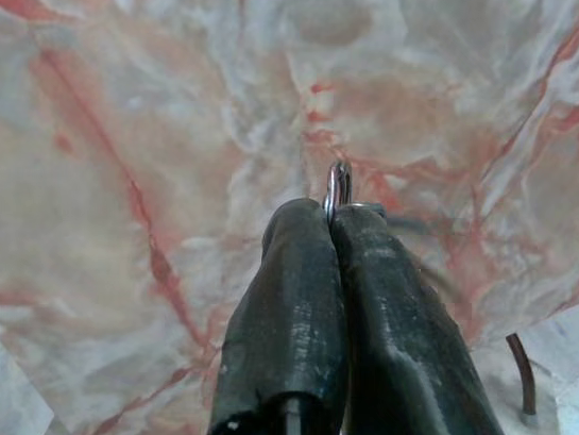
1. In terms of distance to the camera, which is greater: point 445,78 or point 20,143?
point 445,78
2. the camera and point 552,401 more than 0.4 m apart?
yes
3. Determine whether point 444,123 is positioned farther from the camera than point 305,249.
yes
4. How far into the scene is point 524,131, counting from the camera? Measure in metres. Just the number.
0.43
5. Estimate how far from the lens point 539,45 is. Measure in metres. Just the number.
0.38
